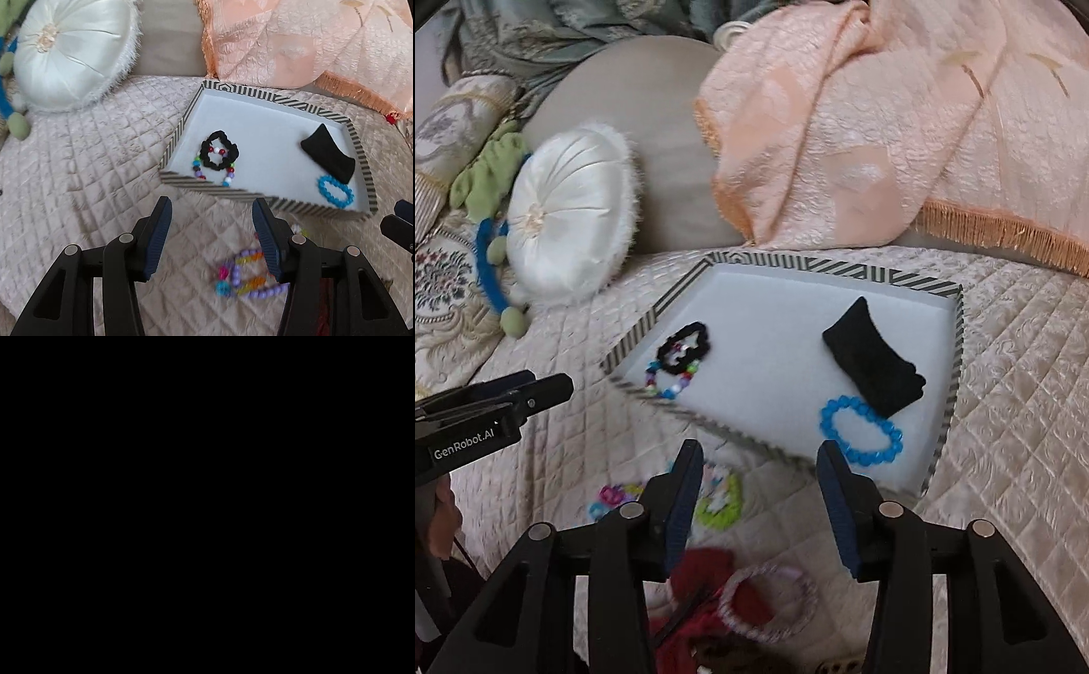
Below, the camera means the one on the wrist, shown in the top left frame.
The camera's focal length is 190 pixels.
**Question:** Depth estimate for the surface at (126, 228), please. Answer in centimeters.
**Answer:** About 22.7 centimeters from the camera.

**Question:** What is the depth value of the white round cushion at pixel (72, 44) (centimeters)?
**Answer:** Roughly 26.9 centimeters.

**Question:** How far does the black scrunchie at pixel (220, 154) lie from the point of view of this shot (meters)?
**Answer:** 0.297 meters, roughly.

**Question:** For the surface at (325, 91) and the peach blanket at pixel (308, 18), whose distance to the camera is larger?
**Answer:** Farther: the surface at (325, 91)

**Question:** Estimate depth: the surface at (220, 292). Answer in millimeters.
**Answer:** The depth is 178 millimeters.

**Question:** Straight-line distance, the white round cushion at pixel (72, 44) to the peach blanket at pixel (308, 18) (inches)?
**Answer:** Looks like 21.0 inches.

